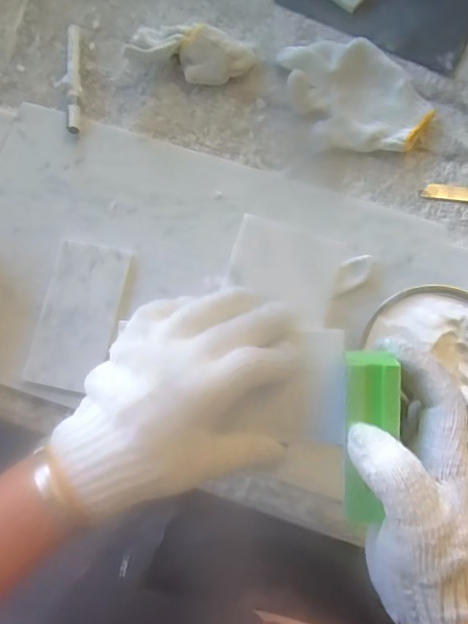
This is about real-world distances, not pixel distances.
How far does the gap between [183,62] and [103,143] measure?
132 millimetres

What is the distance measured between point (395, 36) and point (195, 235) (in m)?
0.329

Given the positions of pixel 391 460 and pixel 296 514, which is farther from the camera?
pixel 296 514

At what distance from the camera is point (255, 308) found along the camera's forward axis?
0.320 m

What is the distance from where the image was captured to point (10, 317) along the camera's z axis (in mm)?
497

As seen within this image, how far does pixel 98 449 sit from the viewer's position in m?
0.265

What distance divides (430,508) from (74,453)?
193mm

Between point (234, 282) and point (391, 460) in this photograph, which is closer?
point (391, 460)

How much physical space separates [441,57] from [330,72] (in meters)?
0.134

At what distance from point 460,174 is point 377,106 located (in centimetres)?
11.9

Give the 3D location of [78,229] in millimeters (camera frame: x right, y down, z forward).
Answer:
(-165, -87, 513)

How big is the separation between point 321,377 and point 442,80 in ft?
1.386

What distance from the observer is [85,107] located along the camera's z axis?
1.797ft

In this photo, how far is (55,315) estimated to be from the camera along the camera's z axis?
1.608 ft

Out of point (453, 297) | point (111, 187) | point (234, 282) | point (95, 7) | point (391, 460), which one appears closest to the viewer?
point (391, 460)

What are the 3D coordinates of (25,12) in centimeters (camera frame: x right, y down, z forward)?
(-24.9, -35.8, 58.0)

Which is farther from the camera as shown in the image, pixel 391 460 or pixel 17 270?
pixel 17 270

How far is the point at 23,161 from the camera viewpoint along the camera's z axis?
535 millimetres

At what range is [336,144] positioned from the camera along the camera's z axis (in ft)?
1.724

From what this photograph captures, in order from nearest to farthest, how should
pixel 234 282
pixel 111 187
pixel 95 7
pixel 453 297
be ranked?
pixel 234 282, pixel 453 297, pixel 111 187, pixel 95 7

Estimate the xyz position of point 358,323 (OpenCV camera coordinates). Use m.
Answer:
(0.120, 0.011, 0.470)

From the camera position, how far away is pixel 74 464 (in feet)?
0.864

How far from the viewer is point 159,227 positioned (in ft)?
1.702
